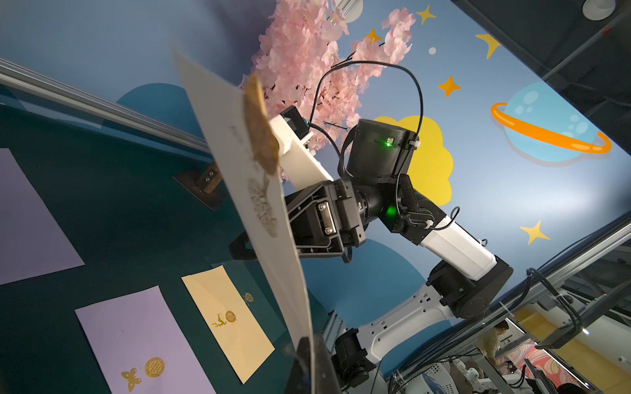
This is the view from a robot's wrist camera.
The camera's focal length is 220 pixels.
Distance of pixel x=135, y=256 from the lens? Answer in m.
~0.385 meters.

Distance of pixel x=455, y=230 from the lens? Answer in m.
~0.314 meters.

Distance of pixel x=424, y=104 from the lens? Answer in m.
~0.705 meters.

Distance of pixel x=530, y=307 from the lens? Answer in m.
~0.637 meters.

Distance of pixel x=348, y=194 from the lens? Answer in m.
~0.213 meters.

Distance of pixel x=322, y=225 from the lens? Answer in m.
~0.205 meters.

